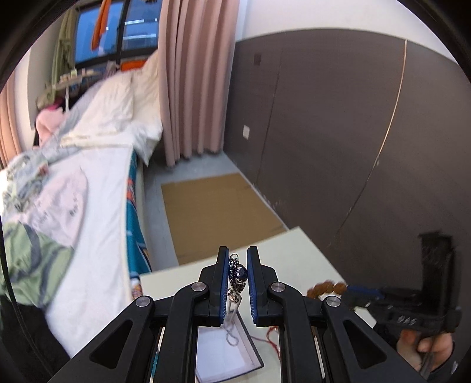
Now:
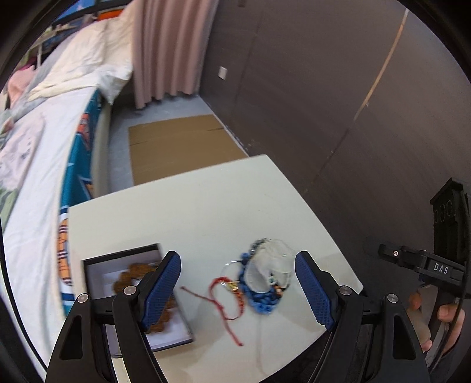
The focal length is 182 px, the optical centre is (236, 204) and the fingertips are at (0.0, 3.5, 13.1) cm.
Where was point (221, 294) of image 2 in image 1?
[274, 337]
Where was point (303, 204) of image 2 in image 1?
[330, 267]
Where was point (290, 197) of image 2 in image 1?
[319, 263]
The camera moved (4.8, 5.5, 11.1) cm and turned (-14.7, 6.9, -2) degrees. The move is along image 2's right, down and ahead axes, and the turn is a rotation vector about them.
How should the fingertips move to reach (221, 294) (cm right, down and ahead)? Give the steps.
In image 1: (274, 337)
Lens distortion: too large to triangulate
Estimated depth: about 22.1 cm
Right of the camera: about -2.0 cm
Down from the camera: about 12.0 cm
Offset = (right, down, depth) - fingertips = (-2.0, 12.0, 22.1) - (0.0, 3.5, 13.1) = (-2.0, 8.5, 9.0) cm
If I closed now, would that point be between the fingertips? no
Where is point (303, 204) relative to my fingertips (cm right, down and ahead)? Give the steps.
In image 1: (330, 267)
Lens distortion: too large to triangulate
Estimated depth: about 34.6 cm
Right of the camera: about 13.4 cm
Down from the camera: about -0.2 cm
Offset = (right, down, depth) - fingertips = (13.4, -0.2, 34.6) - (0.0, 3.5, 13.1) = (13.4, -3.7, 21.5) cm
If I closed now, would that point be between the fingertips? no
